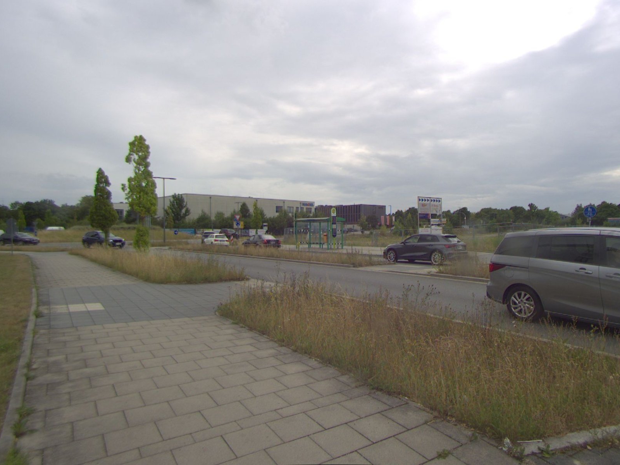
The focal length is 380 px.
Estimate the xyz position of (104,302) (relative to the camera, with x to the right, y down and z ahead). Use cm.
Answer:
(-429, 142, 833)

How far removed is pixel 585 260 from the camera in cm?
587

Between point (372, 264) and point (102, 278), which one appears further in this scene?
point (372, 264)

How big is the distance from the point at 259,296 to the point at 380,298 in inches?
104

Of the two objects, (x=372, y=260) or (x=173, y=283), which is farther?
(x=372, y=260)

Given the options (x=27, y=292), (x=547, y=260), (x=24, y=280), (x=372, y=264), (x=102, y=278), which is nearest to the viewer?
(x=547, y=260)

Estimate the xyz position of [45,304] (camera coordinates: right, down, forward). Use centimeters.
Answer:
(-522, 138, 791)

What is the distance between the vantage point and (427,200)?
2238cm

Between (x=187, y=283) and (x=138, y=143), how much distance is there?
10262 millimetres

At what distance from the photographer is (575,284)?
5.76m

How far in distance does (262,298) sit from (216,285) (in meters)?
3.75

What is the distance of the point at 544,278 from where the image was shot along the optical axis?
617 centimetres

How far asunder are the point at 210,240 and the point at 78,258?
12431mm

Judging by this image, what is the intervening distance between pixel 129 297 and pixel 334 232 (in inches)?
865

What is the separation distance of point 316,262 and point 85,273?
878cm

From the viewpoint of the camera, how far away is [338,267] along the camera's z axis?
49.2 feet

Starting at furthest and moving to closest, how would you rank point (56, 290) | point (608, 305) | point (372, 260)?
point (372, 260) > point (56, 290) > point (608, 305)

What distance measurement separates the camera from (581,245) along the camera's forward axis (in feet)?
20.0

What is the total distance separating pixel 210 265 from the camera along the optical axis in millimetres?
13094

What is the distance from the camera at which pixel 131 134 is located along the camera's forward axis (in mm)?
19027

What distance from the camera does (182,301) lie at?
877 centimetres

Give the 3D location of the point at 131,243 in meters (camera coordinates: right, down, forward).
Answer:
(-8.51, 0.53, 18.96)

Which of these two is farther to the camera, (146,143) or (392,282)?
(146,143)
